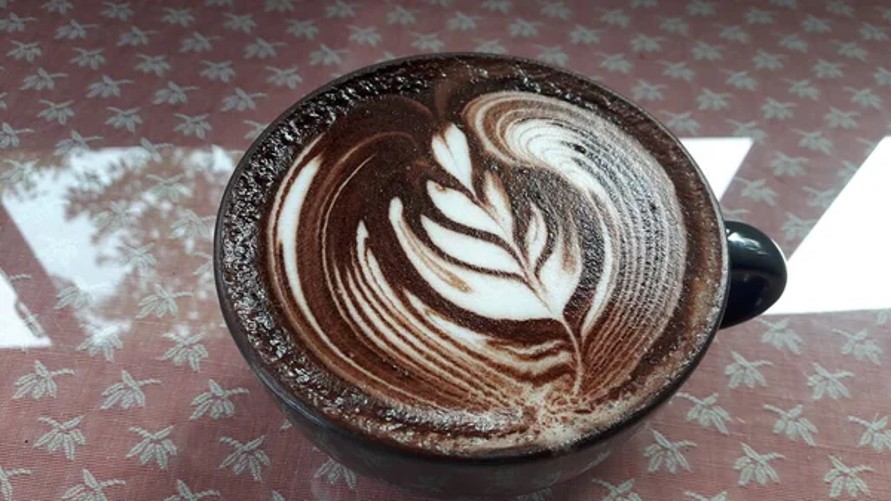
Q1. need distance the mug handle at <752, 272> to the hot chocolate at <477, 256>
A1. 0.061 metres

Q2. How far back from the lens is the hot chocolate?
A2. 0.273 metres

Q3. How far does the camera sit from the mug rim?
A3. 0.241 metres

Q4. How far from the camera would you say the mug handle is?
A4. 0.283 metres

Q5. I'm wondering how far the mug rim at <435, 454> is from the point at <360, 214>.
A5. 0.060 metres

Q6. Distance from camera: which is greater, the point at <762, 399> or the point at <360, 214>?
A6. The point at <762, 399>

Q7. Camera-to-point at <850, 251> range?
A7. 0.353 metres

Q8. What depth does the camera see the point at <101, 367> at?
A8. 0.314 metres

